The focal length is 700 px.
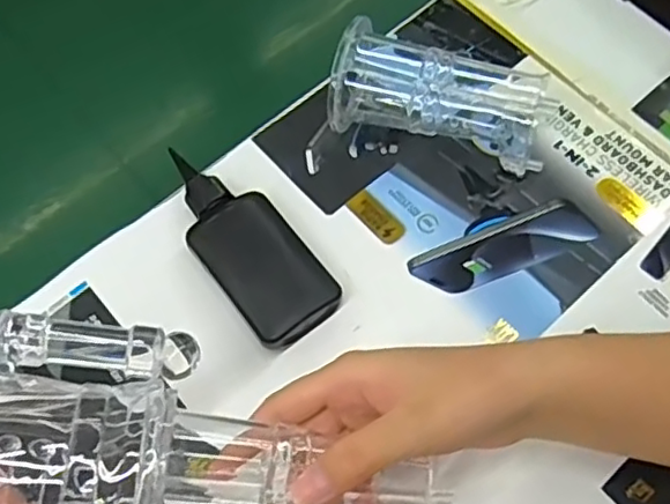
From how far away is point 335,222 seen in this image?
0.44 m

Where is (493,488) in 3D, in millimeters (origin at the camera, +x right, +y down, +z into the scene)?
(86, 129, 381)

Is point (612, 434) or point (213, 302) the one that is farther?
point (213, 302)

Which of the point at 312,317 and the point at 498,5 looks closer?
the point at 312,317

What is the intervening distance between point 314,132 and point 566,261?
18.1 centimetres

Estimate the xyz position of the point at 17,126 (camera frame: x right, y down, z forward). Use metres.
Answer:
(-0.416, -0.164, 0.918)

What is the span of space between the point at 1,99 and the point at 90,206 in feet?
0.64

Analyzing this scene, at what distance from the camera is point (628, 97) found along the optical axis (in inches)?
18.41

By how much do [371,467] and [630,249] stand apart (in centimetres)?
23.4

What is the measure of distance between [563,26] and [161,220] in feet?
1.00

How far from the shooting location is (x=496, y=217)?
0.44 meters

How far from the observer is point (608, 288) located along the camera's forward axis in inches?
16.39

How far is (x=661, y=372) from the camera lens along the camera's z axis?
1.019ft

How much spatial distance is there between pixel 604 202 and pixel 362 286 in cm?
16.2

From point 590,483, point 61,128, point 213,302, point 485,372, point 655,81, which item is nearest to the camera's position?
point 485,372

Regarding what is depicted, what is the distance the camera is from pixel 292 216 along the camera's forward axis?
43.7cm

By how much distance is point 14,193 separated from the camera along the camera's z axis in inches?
36.84

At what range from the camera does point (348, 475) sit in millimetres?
282

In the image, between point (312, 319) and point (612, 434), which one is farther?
point (312, 319)

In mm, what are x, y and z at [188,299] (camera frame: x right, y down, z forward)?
(-88, 29, 422)

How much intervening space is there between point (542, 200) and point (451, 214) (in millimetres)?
59

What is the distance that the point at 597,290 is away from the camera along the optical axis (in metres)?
0.42

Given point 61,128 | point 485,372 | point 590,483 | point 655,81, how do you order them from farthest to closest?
1. point 61,128
2. point 655,81
3. point 590,483
4. point 485,372
